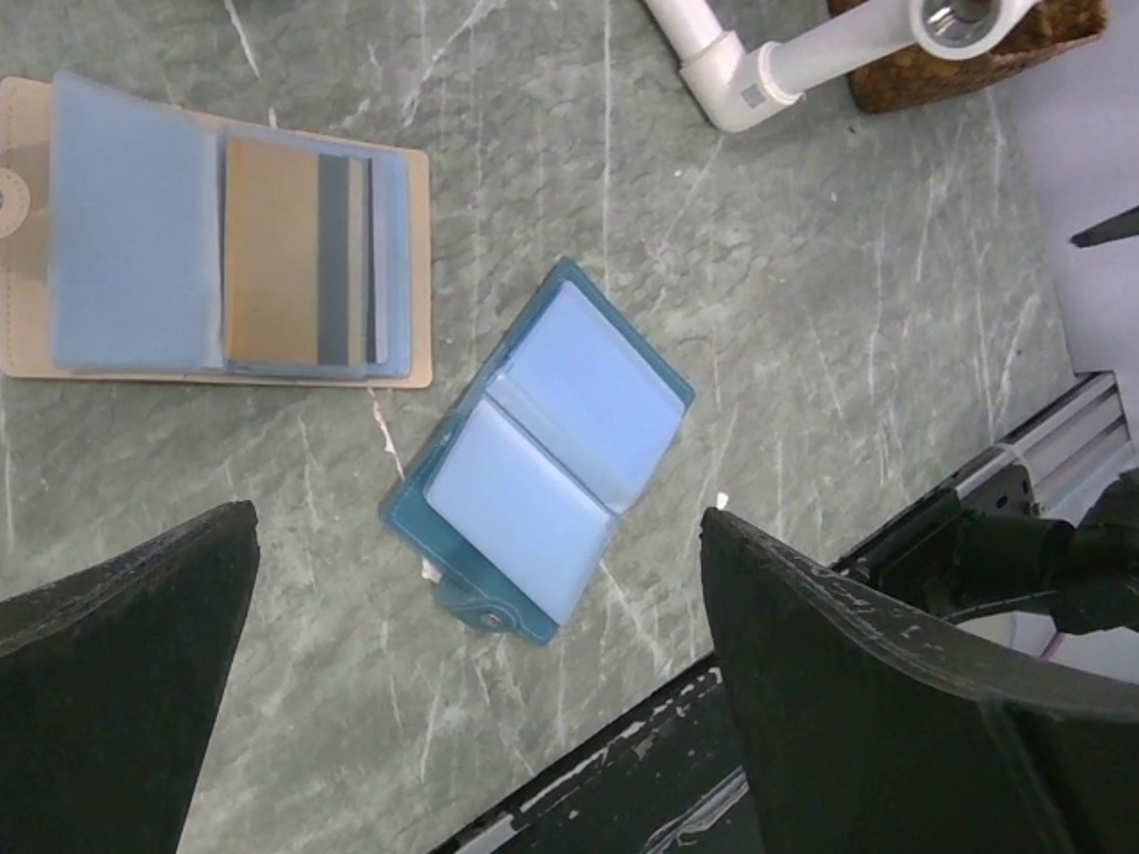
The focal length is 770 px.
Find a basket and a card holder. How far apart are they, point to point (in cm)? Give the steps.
Basket: at (904, 80), depth ~ 47.6 cm
Card holder: at (511, 499), depth ~ 34.1 cm
Offset in the image plane ~ 35.1 cm
Depth offset = 47.6 - 34.1 = 13.5 cm
Total distance = sqrt(offset in the image plane**2 + depth offset**2) = sqrt(35.1**2 + 13.5**2) = 37.6 cm
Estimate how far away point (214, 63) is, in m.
0.300
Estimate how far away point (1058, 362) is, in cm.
63.3
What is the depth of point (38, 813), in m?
0.080
